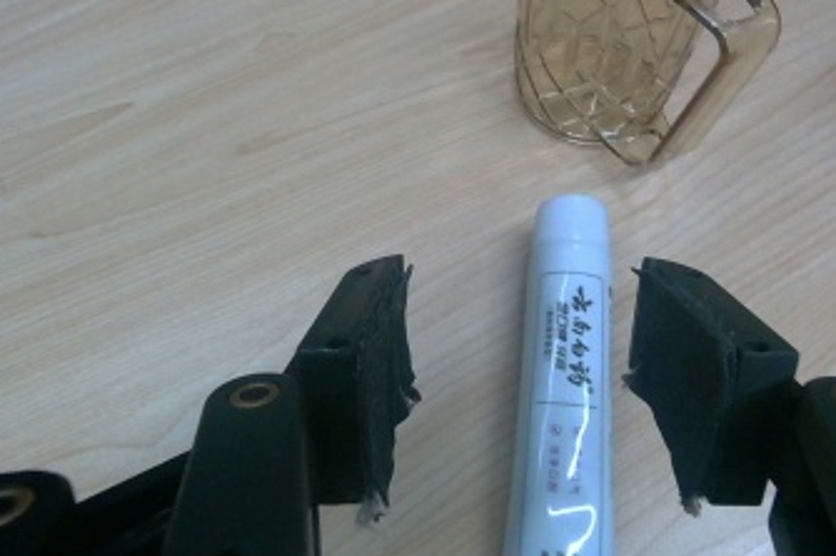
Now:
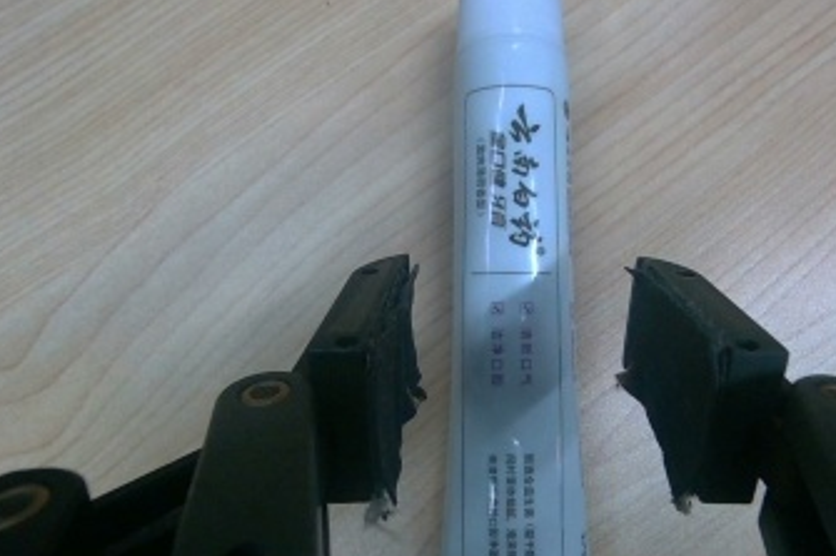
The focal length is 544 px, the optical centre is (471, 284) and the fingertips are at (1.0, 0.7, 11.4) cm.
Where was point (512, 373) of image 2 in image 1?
[564, 483]
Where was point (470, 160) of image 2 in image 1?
[541, 320]
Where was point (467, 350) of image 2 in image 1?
[530, 462]
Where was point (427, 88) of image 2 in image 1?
[505, 269]
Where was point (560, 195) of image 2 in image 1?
[604, 352]
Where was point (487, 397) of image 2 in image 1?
[544, 501]
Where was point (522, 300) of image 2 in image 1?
[575, 425]
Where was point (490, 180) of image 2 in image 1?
[555, 335]
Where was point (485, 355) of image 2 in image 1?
[544, 466]
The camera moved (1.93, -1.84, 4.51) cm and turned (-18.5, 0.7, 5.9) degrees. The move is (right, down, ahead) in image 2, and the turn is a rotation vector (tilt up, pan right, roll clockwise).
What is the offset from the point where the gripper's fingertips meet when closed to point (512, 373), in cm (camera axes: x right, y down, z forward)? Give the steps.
Same point in image 1: (564, 483)
Lens distortion: small
Without the rotation = (564, 483) rotated by (18.5, -0.7, -5.9) degrees = (562, 290)
Disparity in y = 290 - 373 = -83 px
Pixels from centre = 290 - 284 = 6 px
Depth = (focal length * move down - pixels from centre * move ahead) / disparity = (544 * (-1.84) - 6 * 4.51) / (-83) = (-1000.96 - 27.06) / (-83) = -1028.02 / (-83) = 12.4 cm
Right of the camera = (x - centre x) * depth / focal length = (512 - 471) * 12.4 / 544 = 0.9 cm
Down from the camera = (y - centre y) * depth / focal length = (373 - 284) * 12.4 / 544 = 2.0 cm
From the fingertips = (right, down, depth) - fingertips = (0.9, 2.0, 12.4) - (1.0, 0.7, 11.4) = (-0.1, 1.3, 1.0) cm
Between the fingers? maybe
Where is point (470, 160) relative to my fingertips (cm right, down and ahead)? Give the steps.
Same point in image 1: (541, 320)
Lens distortion: small
Without the rotation = (541, 320) rotated by (18.5, -0.7, -5.9) degrees = (531, 134)
Disparity in x = 531 - 470 = 61 px
Pixels from centre = 531 - 471 = 60 px
Depth = (focal length * move right - pixels from centre * move ahead) / disparity = (544 * 1.93 - 60 * 4.51) / 61 = (1049.92 - 270.6) / 61 = 779.32 / 61 = 12.8 cm
Right of the camera = (x - centre x) * depth / focal length = (470 - 471) * 12.8 / 544 = 0.0 cm
Down from the camera = (y - centre y) * depth / focal length = (160 - 284) * 12.8 / 544 = -2.9 cm
From the fingertips = (right, down, depth) - fingertips = (0.0, -2.9, 12.8) - (1.0, 0.7, 11.4) = (-1.0, -3.6, 1.4) cm
Between the fingers? no
